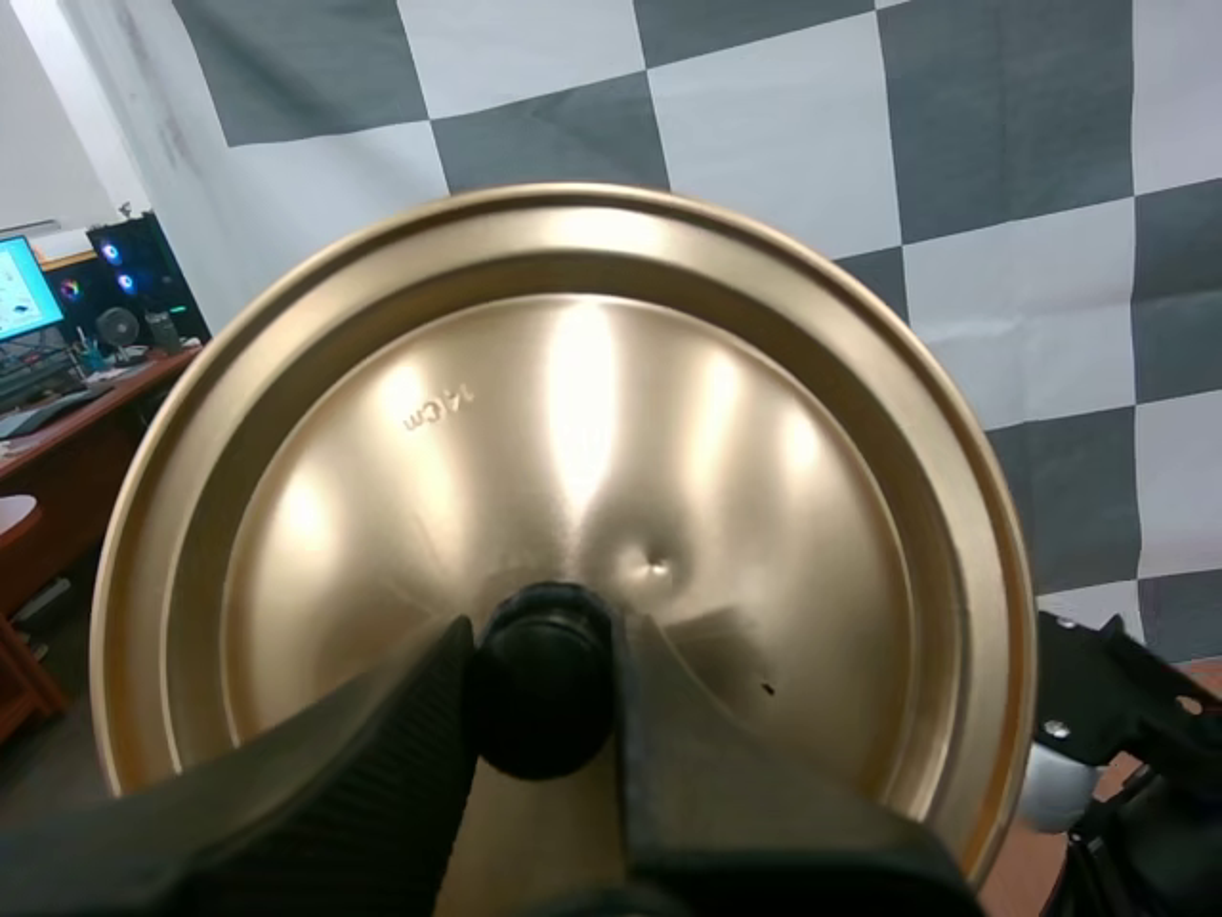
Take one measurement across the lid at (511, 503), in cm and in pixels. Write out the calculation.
Real span ≈ 17.2 cm
Opposite edges: (134, 466), (1021, 555)
Apparent span = √((1021 − 134)² + (555 − 466)²) = 891 px
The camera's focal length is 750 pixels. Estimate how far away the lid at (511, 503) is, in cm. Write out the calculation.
Distance from the camera = focal length × real span ÷ apparent span = 750 × 17.2 ÷ 891 = 14.5 cm
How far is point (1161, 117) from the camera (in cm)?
48.9
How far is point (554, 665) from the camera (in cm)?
12.0
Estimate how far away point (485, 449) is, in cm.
14.9
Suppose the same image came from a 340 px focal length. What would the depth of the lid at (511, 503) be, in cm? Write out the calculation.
Distance from the camera = focal length × real span ÷ apparent span = 340 × 17.2 ÷ 891 = 6.6 cm
